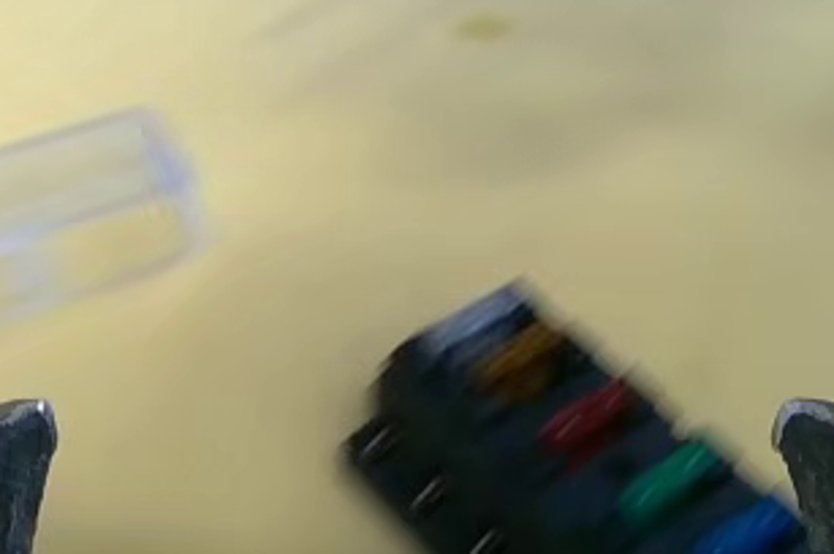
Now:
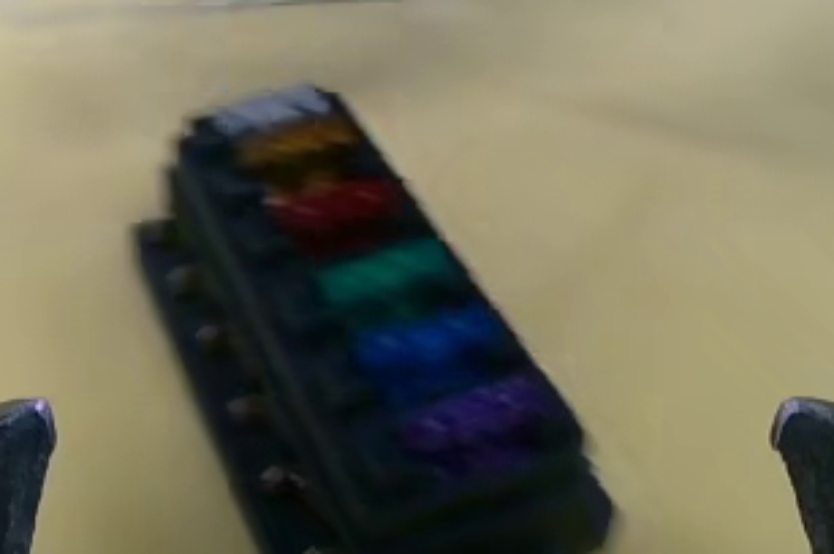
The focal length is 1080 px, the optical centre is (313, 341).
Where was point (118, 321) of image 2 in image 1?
[343, 530]
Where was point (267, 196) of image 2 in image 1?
[503, 396]
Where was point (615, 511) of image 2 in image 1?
out of view
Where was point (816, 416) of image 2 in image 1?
on the gripper
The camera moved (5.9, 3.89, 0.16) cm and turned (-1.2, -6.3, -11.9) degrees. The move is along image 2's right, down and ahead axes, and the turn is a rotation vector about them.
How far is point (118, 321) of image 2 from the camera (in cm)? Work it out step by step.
In image 1: (343, 530)
Lens distortion: small
With the camera's turn undone = (343, 530) rotated by (1.2, 6.3, 11.9) degrees = (424, 523)
Disparity in x = 424 − 118 = 306 px
Pixels from centre = 424 − 313 = 111 px
Depth = (focal length × move right − pixels from centre × move ahead) / disparity = (1080 × 5.9 − 111 × 0.16) / 306 = (6372 − 17.76) / 306 = 6354.24 / 306 = 20.8 cm
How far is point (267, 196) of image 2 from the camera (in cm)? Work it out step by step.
In image 1: (503, 396)
Lens distortion: small
With the camera's turn undone = (503, 396) rotated by (1.2, 6.3, 11.9) degrees = (614, 426)
Disparity in x = 614 − 267 = 347 px
Pixels from centre = 614 − 313 = 301 px
Depth = (focal length × move right − pixels from centre × move ahead) / disparity = (1080 × 5.9 − 301 × 0.16) / 347 = (6372 − 48.16) / 347 = 6323.84 / 347 = 18.2 cm
